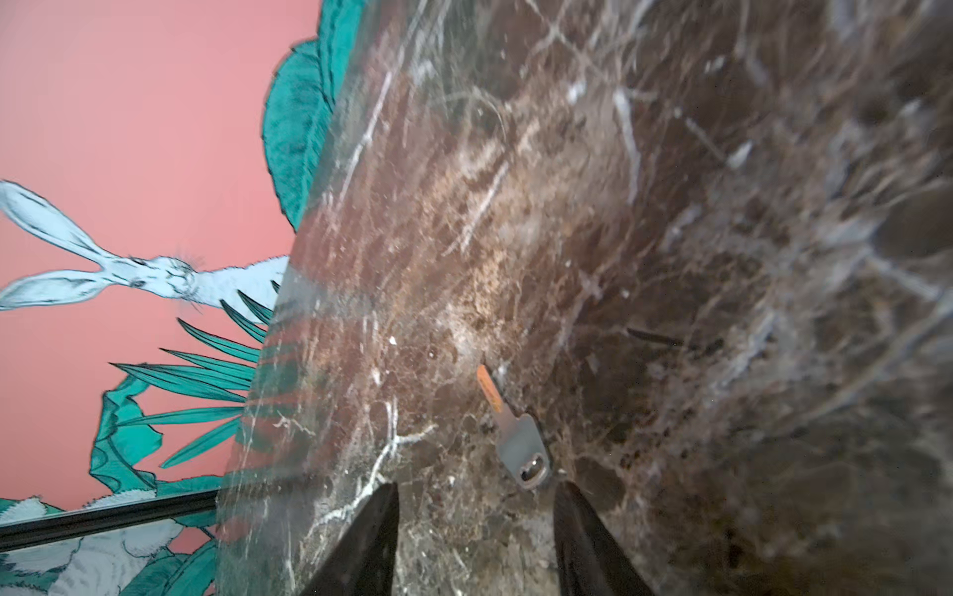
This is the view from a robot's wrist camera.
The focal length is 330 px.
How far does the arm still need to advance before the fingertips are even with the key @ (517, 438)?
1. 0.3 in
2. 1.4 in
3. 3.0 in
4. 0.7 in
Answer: 2
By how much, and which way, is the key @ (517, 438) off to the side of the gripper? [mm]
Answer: 20 mm to the right.
